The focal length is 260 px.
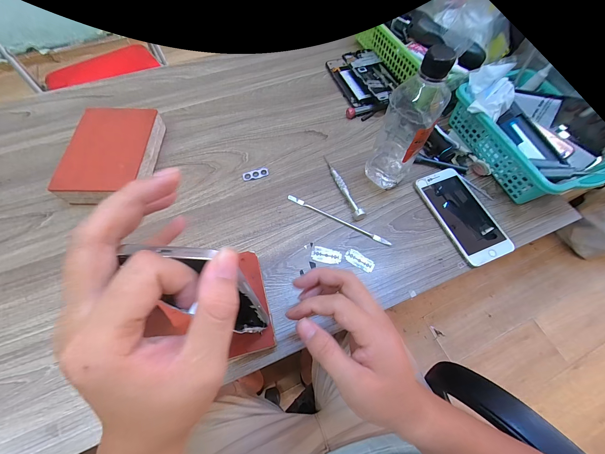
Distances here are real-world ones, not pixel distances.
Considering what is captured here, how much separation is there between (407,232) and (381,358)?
0.22 metres

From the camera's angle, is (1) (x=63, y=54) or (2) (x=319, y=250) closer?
(2) (x=319, y=250)

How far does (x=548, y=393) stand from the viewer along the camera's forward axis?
934 millimetres

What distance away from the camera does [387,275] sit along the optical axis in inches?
14.36

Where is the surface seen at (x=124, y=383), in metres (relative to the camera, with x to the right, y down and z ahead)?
(-0.086, 0.076, 0.128)

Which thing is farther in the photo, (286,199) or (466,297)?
(466,297)

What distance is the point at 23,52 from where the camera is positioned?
151.1 cm

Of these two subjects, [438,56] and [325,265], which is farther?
[325,265]

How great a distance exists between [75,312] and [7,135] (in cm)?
54.2

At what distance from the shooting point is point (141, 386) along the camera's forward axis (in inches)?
5.18

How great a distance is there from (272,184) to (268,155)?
6.0 cm

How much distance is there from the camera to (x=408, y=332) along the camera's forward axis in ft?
3.37

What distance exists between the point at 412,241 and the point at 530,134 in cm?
26.6

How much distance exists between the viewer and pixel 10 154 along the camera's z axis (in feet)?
1.41

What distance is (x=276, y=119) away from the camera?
48.9 cm

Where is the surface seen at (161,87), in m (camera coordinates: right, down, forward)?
(-0.272, -0.270, 0.513)

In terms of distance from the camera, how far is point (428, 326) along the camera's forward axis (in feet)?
3.43

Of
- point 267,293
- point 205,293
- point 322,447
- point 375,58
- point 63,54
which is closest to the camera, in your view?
point 205,293

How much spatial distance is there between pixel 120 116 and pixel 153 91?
0.377 feet

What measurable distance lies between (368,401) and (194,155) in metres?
0.42

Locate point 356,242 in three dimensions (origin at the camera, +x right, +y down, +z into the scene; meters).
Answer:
(0.079, 0.022, 0.386)

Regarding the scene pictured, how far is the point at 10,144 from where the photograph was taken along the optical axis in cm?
44.1

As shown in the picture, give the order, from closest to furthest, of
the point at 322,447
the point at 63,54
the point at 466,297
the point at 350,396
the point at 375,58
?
the point at 350,396 → the point at 322,447 → the point at 375,58 → the point at 466,297 → the point at 63,54
